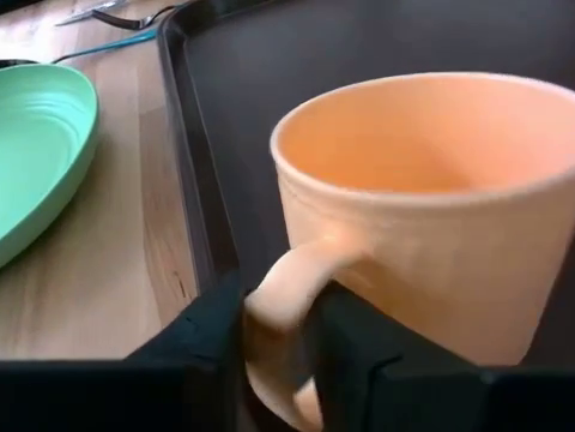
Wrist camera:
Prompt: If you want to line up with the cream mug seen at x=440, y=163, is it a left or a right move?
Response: right

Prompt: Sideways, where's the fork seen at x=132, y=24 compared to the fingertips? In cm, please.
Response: left 14.1cm

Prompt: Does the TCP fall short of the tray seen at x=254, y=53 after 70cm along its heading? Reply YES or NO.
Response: NO

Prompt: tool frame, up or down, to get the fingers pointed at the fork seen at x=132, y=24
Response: up

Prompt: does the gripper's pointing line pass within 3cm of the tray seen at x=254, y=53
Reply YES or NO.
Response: NO

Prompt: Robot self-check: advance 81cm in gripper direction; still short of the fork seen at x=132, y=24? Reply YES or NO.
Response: NO

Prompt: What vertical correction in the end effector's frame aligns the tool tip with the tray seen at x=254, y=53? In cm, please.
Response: up 7.7cm

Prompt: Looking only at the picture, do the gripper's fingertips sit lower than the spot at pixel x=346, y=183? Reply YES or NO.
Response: YES

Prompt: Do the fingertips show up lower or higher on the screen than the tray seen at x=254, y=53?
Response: lower

